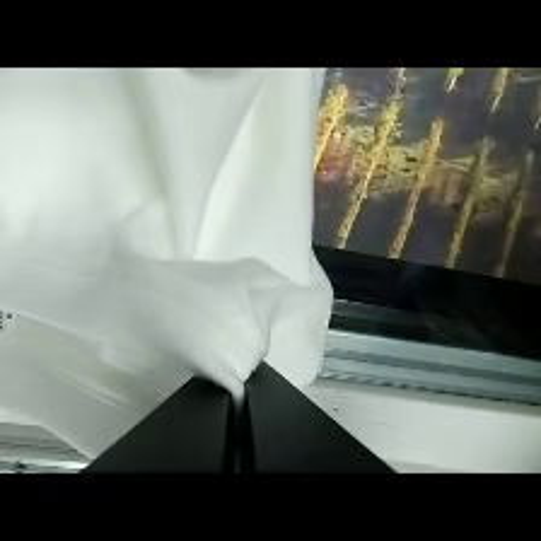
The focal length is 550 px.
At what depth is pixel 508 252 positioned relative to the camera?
1.221 ft

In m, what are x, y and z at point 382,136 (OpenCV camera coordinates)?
(0.089, -0.099, 0.335)

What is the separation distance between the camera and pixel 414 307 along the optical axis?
1.291 ft

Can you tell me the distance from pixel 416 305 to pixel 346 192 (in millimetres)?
102

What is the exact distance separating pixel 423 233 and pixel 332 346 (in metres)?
0.10

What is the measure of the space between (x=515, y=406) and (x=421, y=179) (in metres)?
0.21

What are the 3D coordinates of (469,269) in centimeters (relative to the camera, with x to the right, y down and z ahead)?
(15.9, -2.1, 37.6)

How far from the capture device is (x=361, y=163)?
0.34m

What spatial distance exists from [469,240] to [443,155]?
62mm

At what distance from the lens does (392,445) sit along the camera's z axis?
44.5cm

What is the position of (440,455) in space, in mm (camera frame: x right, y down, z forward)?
(167, 126, 452)

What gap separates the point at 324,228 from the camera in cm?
35.7

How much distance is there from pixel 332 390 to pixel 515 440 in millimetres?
164

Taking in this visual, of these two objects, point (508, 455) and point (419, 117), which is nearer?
point (419, 117)

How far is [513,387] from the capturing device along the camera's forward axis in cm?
43.1

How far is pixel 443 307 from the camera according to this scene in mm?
393

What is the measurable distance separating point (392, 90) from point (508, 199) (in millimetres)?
107

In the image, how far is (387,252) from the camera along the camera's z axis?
36.7 centimetres

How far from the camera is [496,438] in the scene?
0.45m
